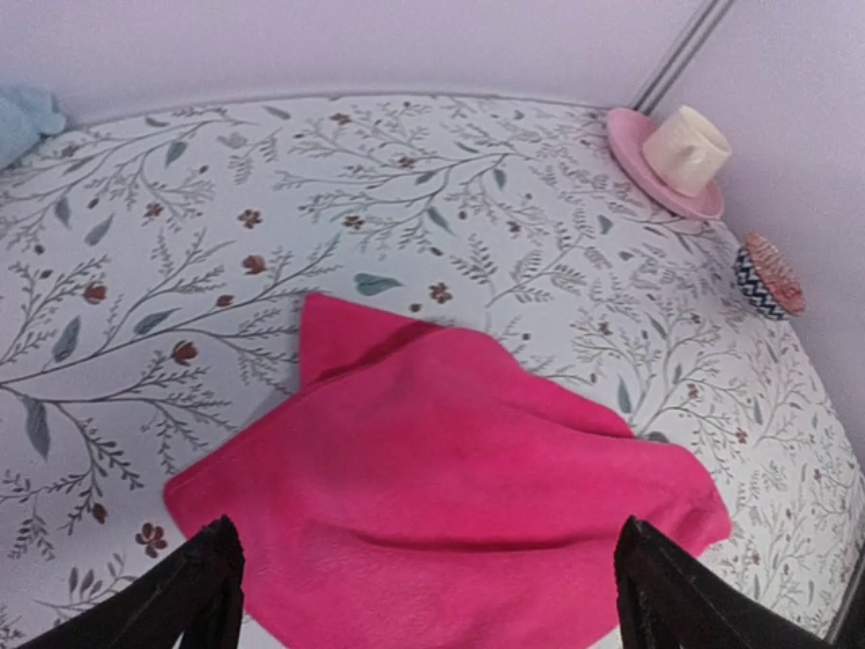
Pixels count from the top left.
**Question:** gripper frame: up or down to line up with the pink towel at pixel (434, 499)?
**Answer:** down

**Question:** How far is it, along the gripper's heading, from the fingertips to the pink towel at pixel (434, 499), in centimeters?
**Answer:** 10.0

